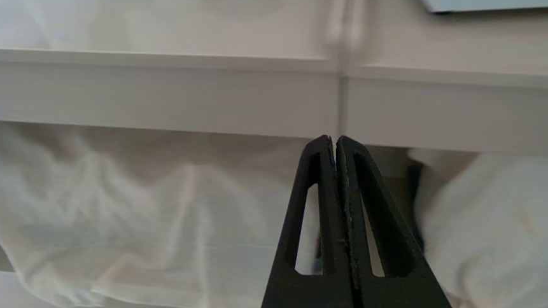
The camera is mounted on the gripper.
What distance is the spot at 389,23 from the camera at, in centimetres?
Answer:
About 44.2 cm.
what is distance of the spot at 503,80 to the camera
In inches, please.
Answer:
The spot at 503,80 sits about 14.5 in away.
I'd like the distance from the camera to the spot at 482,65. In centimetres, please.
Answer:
Estimated at 37.3 cm.
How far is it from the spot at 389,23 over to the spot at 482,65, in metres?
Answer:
Close to 0.113 m.
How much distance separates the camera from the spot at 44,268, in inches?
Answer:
Around 32.6 in.
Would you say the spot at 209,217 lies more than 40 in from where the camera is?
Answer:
No.
